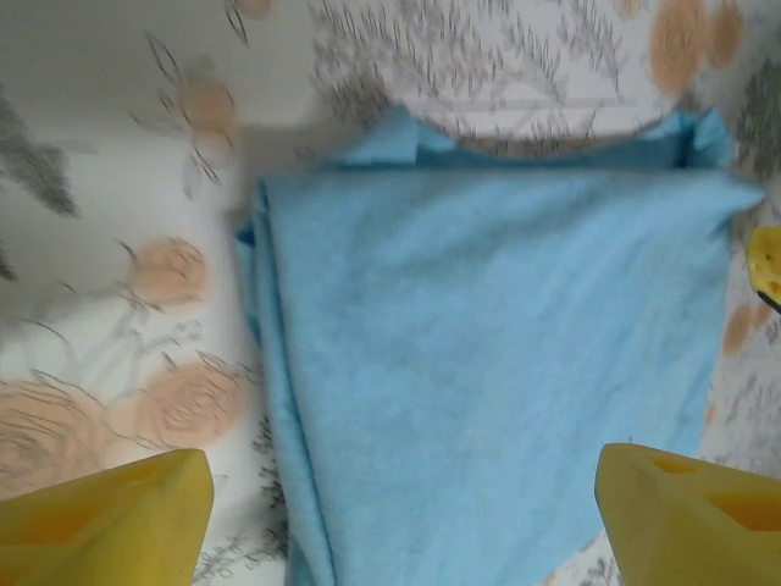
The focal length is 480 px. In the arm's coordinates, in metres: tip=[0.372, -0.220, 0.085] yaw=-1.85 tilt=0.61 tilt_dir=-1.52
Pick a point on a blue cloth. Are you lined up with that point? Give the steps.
Blue cloth: pixel (470, 318)
Where the gripper would land if lowered straight down: (312, 385)
Error right in the image: about 0.058 m
Error up in the image: about 0.007 m
Image right, in the arm's axes = (cos(yaw), sin(yaw)) = (cos(-1.85), sin(-1.85)) = (-0.276, -0.961)
Image up, in the arm's axes = (-sin(yaw), cos(yaw)) = (0.961, -0.276)
Move = error right * image right + error up * image up = 0.058 * (-0.276, -0.961) + 0.007 * (0.961, -0.276) = (-0.009, -0.058) m
New position = tip + move = (0.372, -0.220) + (-0.009, -0.058) = (0.363, -0.278) m
Length of the move = sqrt((-0.009)^2 + (-0.058)^2) = 0.059 m
Lined up (within 0.02 m)? 0.059 >= 0.02, so no
